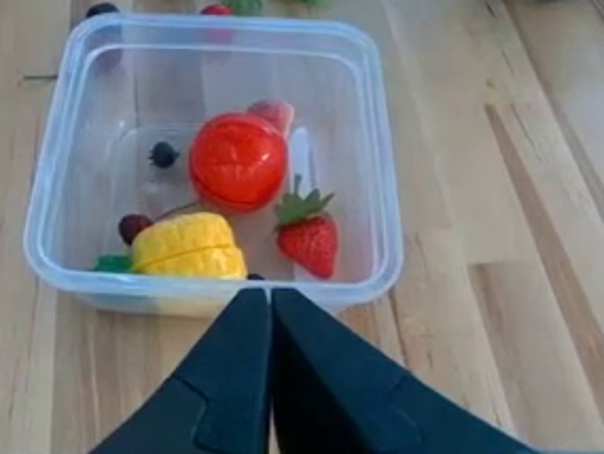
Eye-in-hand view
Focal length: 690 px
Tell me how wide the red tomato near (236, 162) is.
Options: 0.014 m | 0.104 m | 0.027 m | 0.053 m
0.053 m
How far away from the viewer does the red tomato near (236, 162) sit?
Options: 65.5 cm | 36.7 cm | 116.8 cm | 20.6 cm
36.7 cm
